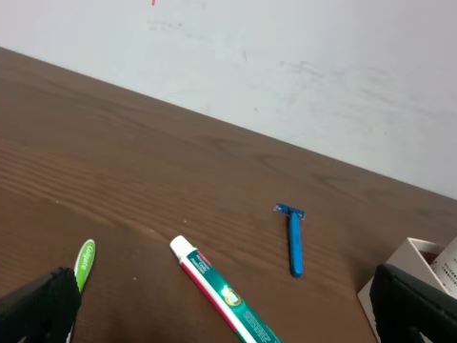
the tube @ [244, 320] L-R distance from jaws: 0.9 in to the right
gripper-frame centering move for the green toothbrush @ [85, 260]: 4.4 in to the left and 4.3 in down
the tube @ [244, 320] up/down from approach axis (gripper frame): 5.9 in down
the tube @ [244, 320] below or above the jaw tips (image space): below
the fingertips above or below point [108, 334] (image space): above
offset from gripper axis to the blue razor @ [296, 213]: 4.1 in to the right and 6.1 in down
